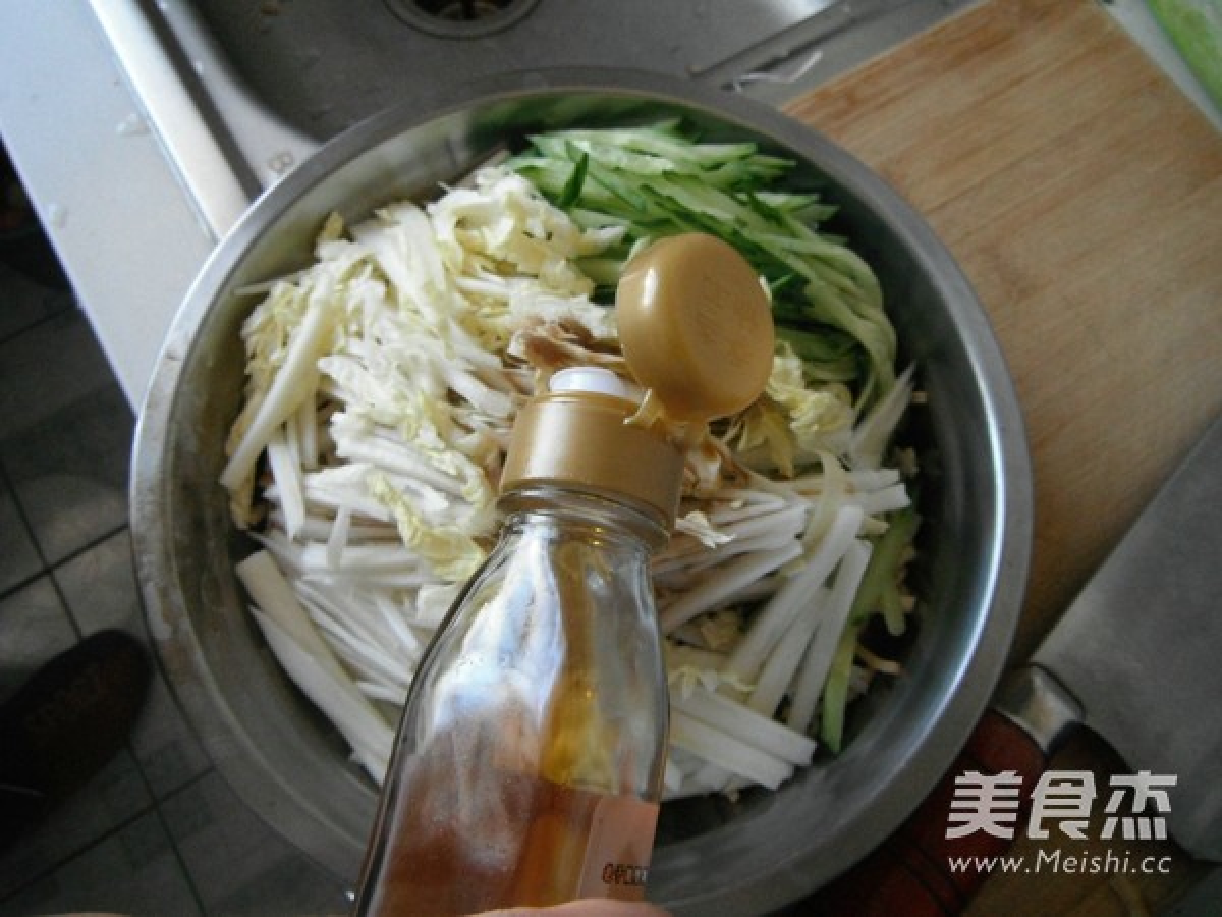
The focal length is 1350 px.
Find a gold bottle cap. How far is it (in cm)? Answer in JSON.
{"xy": [669, 359], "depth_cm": 23.9}
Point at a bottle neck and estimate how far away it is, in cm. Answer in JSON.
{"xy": [583, 512], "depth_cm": 25.3}
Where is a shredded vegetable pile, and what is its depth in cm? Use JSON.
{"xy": [459, 380], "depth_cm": 36.0}
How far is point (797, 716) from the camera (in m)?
0.37
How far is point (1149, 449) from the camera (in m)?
0.40
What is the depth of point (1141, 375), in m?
0.41
